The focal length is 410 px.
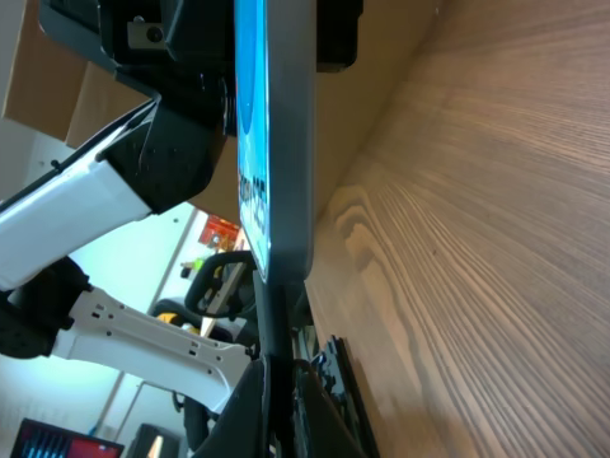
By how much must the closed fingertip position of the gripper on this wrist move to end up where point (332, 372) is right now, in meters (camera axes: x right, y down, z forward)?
(0.042, 0.162, 0.475)

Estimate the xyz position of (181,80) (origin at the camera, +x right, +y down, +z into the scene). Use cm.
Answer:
(-7.6, -9.0, 24.6)

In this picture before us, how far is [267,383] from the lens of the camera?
7.9cm

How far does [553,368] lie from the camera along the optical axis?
1.056 feet

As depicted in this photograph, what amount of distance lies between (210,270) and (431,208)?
152.2 centimetres

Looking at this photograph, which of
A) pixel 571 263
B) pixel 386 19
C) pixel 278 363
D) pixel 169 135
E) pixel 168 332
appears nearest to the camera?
pixel 278 363

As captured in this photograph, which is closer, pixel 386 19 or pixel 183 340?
pixel 183 340

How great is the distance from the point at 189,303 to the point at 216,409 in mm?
1649

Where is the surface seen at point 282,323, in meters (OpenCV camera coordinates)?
(-0.005, 0.021, 0.092)

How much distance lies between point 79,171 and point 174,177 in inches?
2.66

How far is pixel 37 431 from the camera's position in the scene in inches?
50.66

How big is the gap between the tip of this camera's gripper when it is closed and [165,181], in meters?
0.199

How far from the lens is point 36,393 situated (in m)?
2.766

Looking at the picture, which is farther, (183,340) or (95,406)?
(95,406)

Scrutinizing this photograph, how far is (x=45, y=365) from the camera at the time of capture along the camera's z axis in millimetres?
2709

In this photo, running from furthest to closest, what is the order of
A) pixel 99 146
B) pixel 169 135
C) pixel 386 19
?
pixel 386 19
pixel 99 146
pixel 169 135

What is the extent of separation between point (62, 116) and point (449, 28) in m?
0.815

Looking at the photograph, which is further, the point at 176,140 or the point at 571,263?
the point at 571,263

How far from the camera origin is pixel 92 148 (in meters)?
0.276

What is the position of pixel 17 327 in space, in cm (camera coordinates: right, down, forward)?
(-25.1, 8.6, 34.3)

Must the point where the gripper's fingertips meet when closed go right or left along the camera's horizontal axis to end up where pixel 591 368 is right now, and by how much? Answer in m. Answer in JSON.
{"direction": "right", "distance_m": 0.206}

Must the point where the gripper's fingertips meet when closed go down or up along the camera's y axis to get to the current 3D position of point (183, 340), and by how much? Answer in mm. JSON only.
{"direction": "down", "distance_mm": 83}

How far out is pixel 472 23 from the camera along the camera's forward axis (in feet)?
2.227

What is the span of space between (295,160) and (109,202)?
25.2cm

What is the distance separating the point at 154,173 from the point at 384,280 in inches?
16.29

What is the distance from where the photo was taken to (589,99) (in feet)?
1.315

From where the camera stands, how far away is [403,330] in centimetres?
51.1
